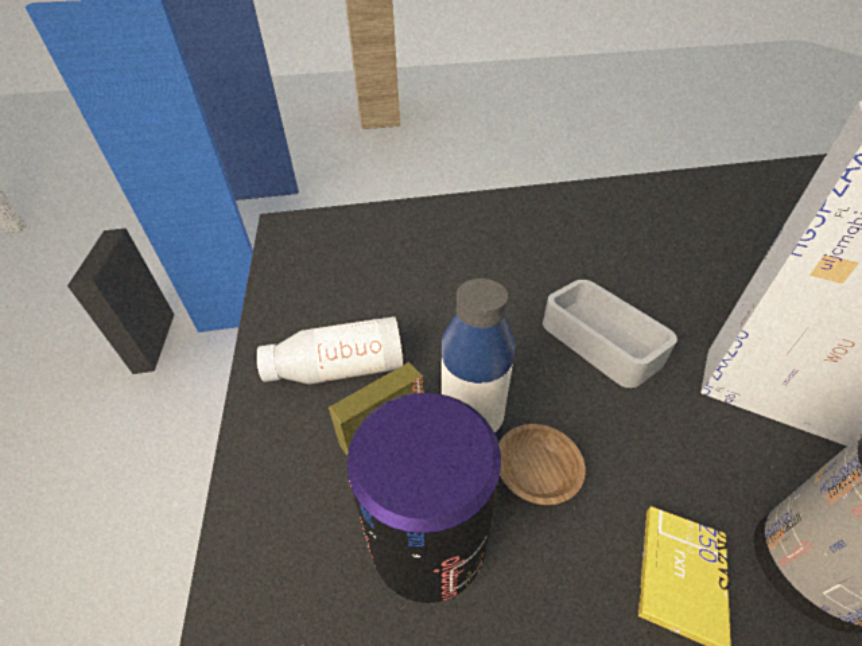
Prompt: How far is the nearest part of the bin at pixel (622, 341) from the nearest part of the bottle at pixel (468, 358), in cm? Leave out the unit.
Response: 10

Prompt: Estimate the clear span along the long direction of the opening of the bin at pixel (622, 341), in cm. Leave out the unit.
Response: 10

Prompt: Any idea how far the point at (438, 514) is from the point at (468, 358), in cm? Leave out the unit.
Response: 10

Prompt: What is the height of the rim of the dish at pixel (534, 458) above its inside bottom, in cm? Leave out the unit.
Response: 1

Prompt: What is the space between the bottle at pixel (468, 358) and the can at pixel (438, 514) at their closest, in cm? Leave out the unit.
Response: 3

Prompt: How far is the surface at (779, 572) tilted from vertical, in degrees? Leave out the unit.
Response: 0

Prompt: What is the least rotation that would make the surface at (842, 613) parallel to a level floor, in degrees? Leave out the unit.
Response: 90

